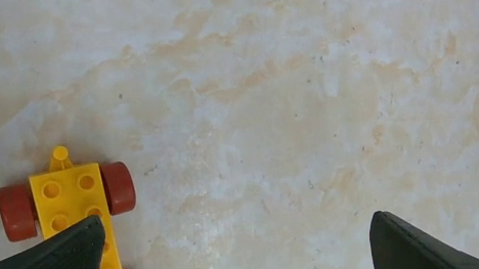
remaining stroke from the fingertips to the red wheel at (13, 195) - 1.5 inches
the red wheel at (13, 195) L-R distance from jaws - left 4.1 inches
